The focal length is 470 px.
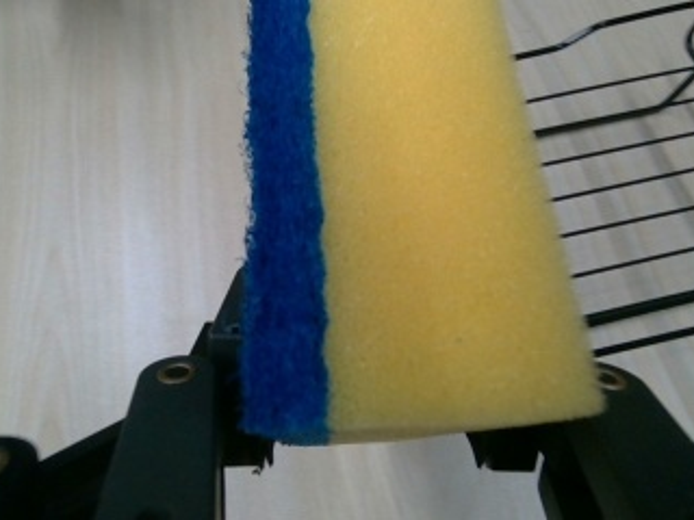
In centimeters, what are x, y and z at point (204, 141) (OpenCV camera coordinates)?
(-8.2, -6.8, 26.6)

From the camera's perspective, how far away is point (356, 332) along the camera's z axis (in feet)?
0.19

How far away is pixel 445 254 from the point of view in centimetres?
6.2

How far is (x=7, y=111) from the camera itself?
0.27 metres

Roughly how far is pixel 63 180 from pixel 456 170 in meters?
0.26

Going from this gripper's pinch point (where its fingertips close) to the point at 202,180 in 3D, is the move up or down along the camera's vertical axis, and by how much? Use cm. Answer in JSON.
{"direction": "up", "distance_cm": 5.0}

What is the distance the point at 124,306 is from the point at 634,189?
271 mm

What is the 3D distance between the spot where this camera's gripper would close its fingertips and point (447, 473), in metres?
0.13

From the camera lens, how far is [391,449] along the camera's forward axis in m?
0.21

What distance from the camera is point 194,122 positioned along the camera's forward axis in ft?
0.89

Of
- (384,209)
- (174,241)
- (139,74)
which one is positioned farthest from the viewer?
(139,74)

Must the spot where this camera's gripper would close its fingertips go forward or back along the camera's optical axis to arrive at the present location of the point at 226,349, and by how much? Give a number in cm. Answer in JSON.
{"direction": "back", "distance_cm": 3.3}

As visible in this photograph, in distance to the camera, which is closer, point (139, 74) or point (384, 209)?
point (384, 209)

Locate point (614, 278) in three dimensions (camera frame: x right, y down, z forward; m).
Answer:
(0.131, 0.009, 0.240)

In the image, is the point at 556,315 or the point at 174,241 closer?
the point at 556,315

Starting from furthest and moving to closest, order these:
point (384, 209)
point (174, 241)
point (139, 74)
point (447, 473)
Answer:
point (139, 74) > point (174, 241) > point (447, 473) > point (384, 209)

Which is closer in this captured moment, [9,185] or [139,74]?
[9,185]

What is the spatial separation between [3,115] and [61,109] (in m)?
0.04

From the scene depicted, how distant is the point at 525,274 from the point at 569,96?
25.8 cm

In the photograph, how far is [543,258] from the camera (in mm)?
65

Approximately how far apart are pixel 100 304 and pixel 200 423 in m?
0.20

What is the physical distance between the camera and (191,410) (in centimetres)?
6.6

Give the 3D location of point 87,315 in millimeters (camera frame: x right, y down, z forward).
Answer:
(-131, 28, 228)

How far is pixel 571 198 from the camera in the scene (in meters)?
0.26

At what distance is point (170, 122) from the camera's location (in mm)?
271

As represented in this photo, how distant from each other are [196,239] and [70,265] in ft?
0.22

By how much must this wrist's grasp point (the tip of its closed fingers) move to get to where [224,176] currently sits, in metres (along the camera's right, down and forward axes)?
(-0.069, -0.053, 0.145)
